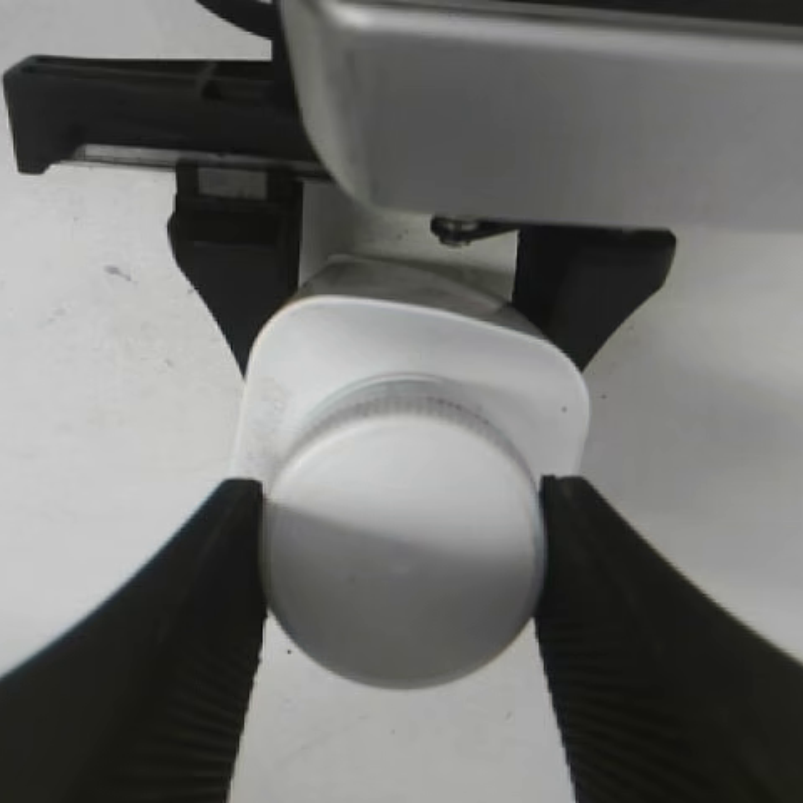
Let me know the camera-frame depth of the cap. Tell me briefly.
Its depth is about 10.6 cm.

